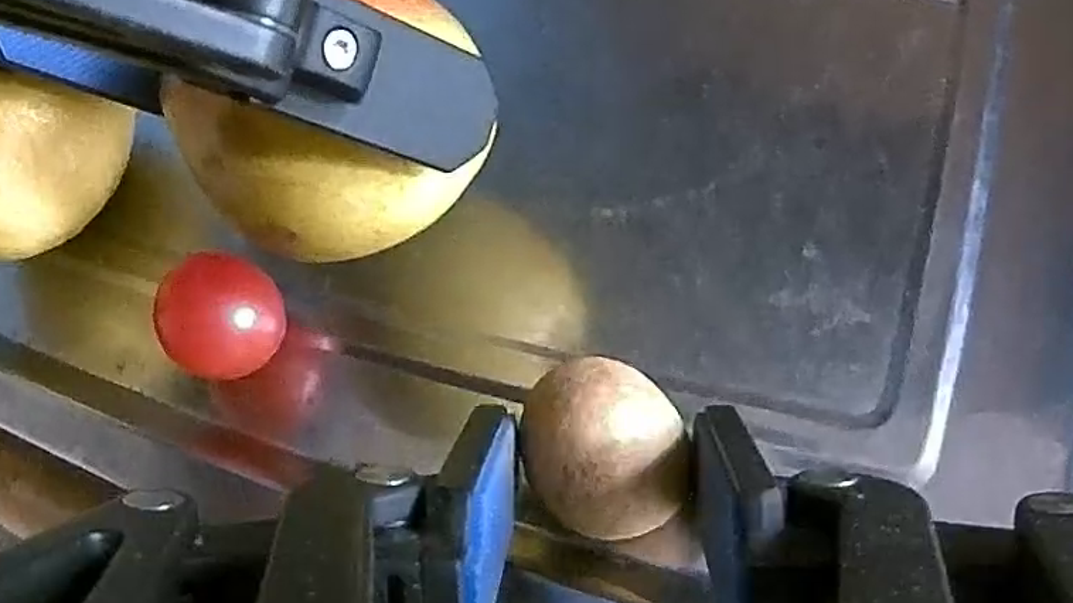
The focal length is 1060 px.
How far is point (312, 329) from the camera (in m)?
0.201
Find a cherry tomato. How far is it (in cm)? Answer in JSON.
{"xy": [220, 314], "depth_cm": 18.4}
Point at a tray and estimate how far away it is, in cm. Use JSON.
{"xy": [857, 147], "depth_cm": 20.1}
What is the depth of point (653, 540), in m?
0.156
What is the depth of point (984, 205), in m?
0.188
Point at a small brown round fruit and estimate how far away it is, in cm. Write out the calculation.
Location: (605, 442)
Opposite edges: (604, 358), (604, 540)
Apparent size = 540 - 358 = 182 px
Actual size ~ 2.5 cm
Depth = focal length * actual size / apparent size = 1060 * 2.5 / 182 = 14.6 cm
